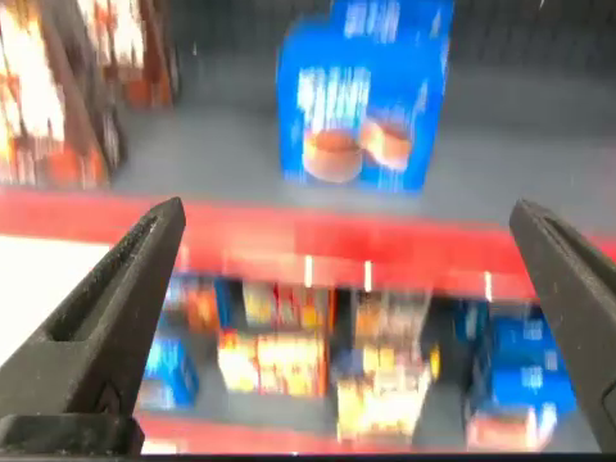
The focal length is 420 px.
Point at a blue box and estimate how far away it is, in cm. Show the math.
Pixel: (361, 95)
Opposite edges: (278, 98), (439, 114)
Size in pixels = √((439 - 278)² + (114 - 98)²) = 162 px
Real size ≈ 10.7 cm
Depth = focal length × real size / size in pixels = 420 × 10.7 / 162 = 27.7 cm
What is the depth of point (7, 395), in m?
0.07
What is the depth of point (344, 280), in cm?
30.4
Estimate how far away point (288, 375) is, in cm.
58.0
